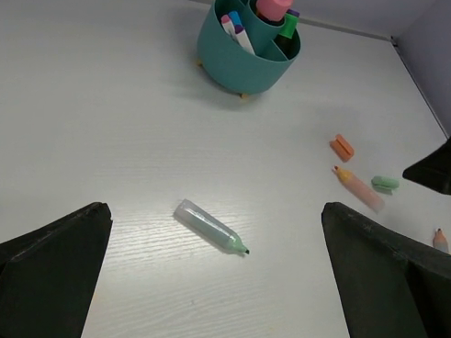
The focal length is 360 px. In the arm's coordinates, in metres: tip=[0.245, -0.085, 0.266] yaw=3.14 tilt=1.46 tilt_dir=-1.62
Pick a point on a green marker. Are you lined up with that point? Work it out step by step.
Green marker: pixel (191, 215)
Spot straight below the gripper: (116, 316)
Error right in the image ≈ 0.068 m
Error up in the image ≈ 0.117 m
Image right, in the arm's axes = (cos(yaw), sin(yaw)) = (cos(3.14), sin(3.14)) = (-1.000, 0.002)
Image up, in the arm's axes = (-sin(yaw), cos(yaw)) = (-0.002, -1.000)
Move = error right × image right + error up × image up = 0.068 × (-1.000, 0.002) + 0.117 × (-0.002, -1.000) = (-0.068, -0.117) m
Target = tip + move = (0.245, -0.085) + (-0.068, -0.117) = (0.177, -0.202) m
Distance to move = √((-0.068)² + (-0.117)²) = 0.135 m
Lined up (within 0.02 m)? 0.135 ≥ 0.02, so no
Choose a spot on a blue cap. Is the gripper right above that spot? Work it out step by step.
Blue cap: pixel (233, 15)
Spot straight below the gripper: (116, 316)
Error right in the image ≈ 0.076 m
Error up in the image ≈ 0.361 m
Image right, in the arm's axes = (cos(yaw), sin(yaw)) = (cos(3.14), sin(3.14)) = (-1.000, 0.002)
Image up, in the arm's axes = (-sin(yaw), cos(yaw)) = (-0.002, -1.000)
Move = error right × image right + error up × image up = 0.076 × (-1.000, 0.002) + 0.361 × (-0.002, -1.000) = (-0.077, -0.361) m
Target = tip + move = (0.245, -0.085) + (-0.077, -0.361) = (0.168, -0.446) m
Distance to move = √((-0.077)² + (-0.361)²) = 0.369 m
Lined up (within 0.02 m)? 0.369 ≥ 0.02, so no
